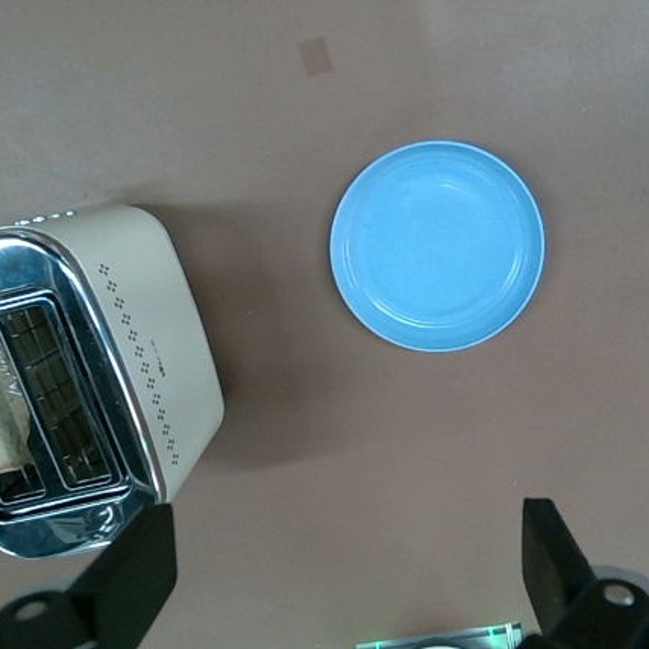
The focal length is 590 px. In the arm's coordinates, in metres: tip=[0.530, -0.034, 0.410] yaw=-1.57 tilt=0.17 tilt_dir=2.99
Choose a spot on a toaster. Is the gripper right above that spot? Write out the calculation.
Toaster: pixel (76, 299)
Going straight down, the gripper lands at: (389, 248)
Gap right in the picture ≈ -0.208 m
Gap up in the picture ≈ 0.000 m
Picture right, in the arm's axes = (cos(yaw), sin(yaw)) = (cos(-1.57), sin(-1.57)) = (0.001, -1.000)
Picture up, in the arm's axes = (-sin(yaw), cos(yaw)) = (1.000, 0.001)
Move = gap right × picture right + gap up × picture up = -0.208 × (0.001, -1.000) + 0.000 × (1.000, 0.001) = (0.000, 0.208) m
New position = tip + move = (0.530, -0.034) + (0.000, 0.208) = (0.530, 0.174) m
Length of the move = √(0.000² + 0.208²) = 0.208 m
Lined up (within 0.02 m)? 0.208 ≥ 0.02, so no
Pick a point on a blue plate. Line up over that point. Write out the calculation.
Blue plate: pixel (437, 231)
Going straight down, the gripper lands at: (389, 248)
Gap right in the picture ≈ 0.046 m
Gap up in the picture ≈ 0.016 m
Picture right, in the arm's axes = (cos(yaw), sin(yaw)) = (cos(-1.57), sin(-1.57)) = (0.001, -1.000)
Picture up, in the arm's axes = (-sin(yaw), cos(yaw)) = (1.000, 0.001)
Move = gap right × picture right + gap up × picture up = 0.046 × (0.001, -1.000) + 0.016 × (1.000, 0.001) = (0.016, -0.046) m
New position = tip + move = (0.530, -0.034) + (0.016, -0.046) = (0.546, -0.080) m
Length of the move = √(0.016² + (-0.046)²) = 0.049 m
Lined up before the move (within 0.02 m)? 0.049 ≥ 0.02, so no
